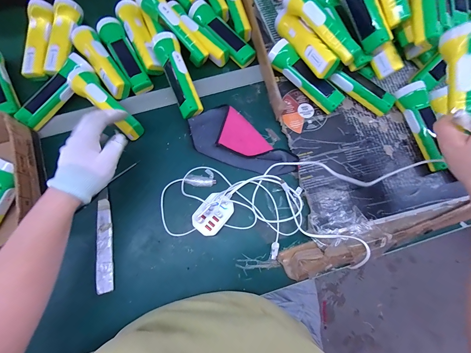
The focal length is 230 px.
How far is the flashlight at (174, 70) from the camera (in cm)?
45.7
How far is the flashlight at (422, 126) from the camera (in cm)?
43.6
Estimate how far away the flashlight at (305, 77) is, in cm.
45.5
